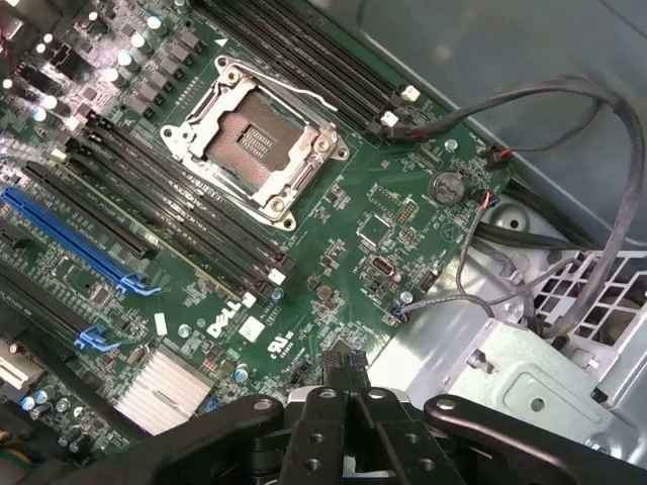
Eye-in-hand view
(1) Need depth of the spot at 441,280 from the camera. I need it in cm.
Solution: 25.9cm
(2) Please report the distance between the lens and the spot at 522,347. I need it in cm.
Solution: 17.3cm
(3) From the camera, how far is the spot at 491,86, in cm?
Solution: 21.1cm
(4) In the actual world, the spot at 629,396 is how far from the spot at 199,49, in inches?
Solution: 11.7in
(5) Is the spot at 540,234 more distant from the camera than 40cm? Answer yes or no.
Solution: no
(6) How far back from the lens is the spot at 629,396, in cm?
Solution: 17.9cm
